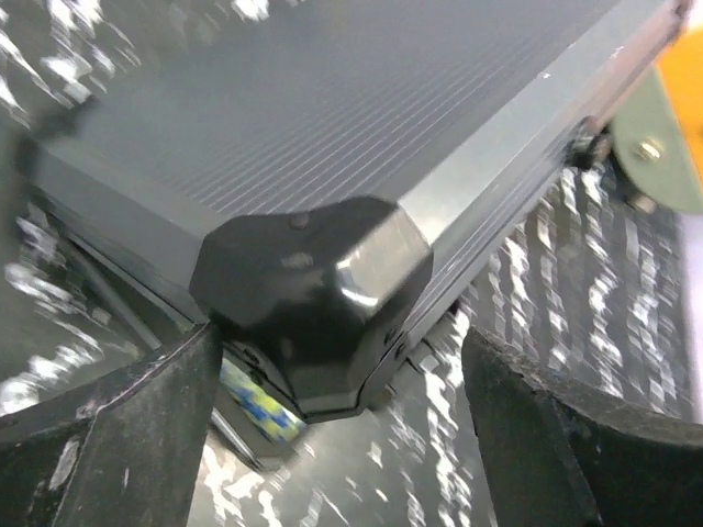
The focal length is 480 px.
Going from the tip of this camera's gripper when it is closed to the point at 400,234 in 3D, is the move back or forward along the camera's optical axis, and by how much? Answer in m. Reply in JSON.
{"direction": "back", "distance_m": 0.018}

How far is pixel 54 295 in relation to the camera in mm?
292

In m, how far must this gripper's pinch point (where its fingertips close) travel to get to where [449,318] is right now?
0.319

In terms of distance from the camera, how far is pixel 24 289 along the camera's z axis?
28.4cm

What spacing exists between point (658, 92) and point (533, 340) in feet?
1.082

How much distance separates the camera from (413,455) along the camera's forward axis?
42.3cm

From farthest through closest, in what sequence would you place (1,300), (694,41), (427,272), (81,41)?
(694,41) → (81,41) → (1,300) → (427,272)

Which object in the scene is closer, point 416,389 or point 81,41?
point 81,41

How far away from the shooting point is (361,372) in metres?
0.133

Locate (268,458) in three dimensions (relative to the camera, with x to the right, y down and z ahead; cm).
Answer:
(-5.3, 12.5, 30.1)

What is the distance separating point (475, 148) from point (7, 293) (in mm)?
280

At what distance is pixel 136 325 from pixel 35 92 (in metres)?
0.165

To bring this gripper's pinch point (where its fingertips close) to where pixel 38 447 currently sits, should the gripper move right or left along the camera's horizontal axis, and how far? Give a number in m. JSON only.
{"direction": "left", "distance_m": 0.036}

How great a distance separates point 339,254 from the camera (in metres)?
0.122

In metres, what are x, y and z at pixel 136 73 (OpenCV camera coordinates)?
(-0.152, -0.135, 0.333)

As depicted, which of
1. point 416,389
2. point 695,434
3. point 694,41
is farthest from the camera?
point 694,41

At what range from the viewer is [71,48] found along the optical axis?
31.3cm

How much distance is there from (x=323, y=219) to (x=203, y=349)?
4.9 centimetres

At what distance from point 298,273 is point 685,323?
791mm

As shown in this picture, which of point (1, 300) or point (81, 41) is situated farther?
point (81, 41)

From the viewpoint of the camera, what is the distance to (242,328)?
0.129 m

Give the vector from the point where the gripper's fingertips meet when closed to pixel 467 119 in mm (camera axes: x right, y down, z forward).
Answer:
(48, -74, 33)

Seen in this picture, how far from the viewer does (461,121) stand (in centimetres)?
18.1

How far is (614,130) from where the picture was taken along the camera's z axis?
0.614 metres

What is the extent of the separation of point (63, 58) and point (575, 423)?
363mm

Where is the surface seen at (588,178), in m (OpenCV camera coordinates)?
(0.306, -0.110, 0.615)

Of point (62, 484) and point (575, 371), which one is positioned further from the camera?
point (575, 371)
